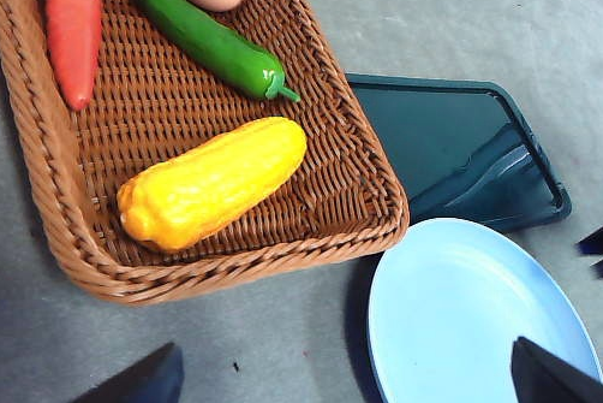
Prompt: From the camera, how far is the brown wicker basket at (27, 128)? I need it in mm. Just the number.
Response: 239

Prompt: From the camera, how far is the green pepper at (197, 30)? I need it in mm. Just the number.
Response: 361

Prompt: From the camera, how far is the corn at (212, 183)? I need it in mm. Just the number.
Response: 277

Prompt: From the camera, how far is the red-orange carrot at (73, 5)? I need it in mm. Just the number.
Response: 310

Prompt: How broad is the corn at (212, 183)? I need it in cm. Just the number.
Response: 4.3

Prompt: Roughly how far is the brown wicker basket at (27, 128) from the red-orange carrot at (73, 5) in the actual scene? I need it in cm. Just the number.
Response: 10.9

